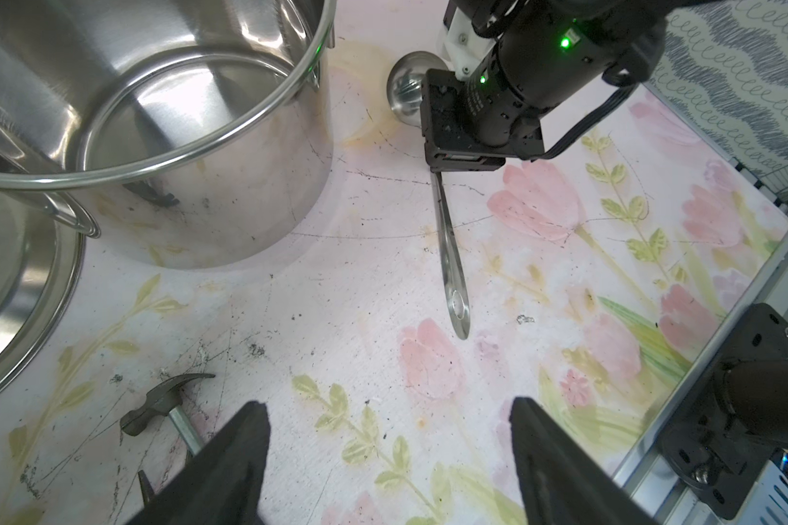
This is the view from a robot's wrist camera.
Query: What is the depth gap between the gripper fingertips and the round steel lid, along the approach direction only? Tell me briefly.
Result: Approximately 18 centimetres.
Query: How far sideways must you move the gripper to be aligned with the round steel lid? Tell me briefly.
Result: I'd say 32 centimetres to the left.
